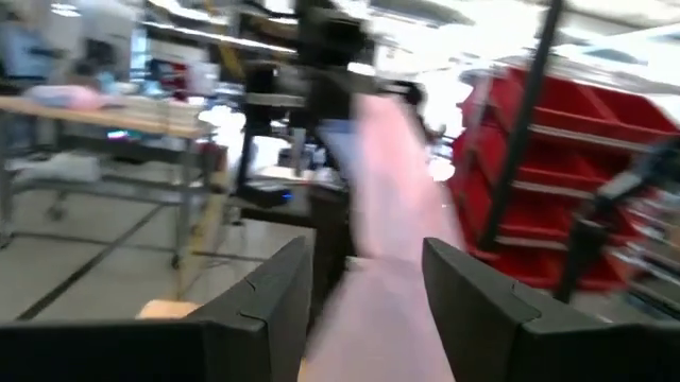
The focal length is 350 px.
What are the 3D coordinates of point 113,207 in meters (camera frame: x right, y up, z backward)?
(-2.339, -0.135, -3.474)

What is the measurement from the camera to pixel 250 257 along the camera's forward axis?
2.877 m

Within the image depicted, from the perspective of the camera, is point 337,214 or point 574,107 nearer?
point 337,214

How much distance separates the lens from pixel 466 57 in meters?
3.542

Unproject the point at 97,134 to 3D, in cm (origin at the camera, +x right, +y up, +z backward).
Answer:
(-225.3, 55.1, -312.5)

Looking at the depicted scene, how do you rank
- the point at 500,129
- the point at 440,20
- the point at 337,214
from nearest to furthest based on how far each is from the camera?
1. the point at 337,214
2. the point at 500,129
3. the point at 440,20

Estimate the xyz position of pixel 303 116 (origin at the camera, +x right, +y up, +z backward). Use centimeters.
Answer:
(-3.7, 7.2, -31.9)

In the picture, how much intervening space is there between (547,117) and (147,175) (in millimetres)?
3457

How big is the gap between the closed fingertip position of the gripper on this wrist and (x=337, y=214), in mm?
579

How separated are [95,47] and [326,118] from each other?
14.290ft

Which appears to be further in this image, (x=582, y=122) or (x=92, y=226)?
(x=92, y=226)

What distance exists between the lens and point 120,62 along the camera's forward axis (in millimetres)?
3683

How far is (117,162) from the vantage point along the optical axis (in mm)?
3382

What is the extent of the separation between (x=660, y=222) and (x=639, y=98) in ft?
4.827

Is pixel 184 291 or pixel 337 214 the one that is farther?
pixel 184 291

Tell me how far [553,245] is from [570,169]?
482 mm

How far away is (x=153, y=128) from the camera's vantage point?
2.294 meters

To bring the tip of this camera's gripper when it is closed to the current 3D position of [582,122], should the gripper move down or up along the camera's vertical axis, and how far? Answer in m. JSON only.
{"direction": "up", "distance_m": 0.429}

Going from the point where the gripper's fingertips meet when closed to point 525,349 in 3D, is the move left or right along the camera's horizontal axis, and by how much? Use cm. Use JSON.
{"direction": "right", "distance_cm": 2.1}

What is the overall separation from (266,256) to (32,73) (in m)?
2.655

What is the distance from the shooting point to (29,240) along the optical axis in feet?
8.515

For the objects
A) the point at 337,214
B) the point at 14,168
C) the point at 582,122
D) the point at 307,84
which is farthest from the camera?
the point at 14,168

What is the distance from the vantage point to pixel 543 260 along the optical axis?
7.453ft

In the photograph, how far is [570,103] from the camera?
6.942 ft

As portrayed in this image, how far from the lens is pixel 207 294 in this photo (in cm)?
227.8

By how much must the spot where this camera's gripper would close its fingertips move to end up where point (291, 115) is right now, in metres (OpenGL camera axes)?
(-0.059, 0.094, -0.216)

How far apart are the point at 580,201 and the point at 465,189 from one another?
0.703 m
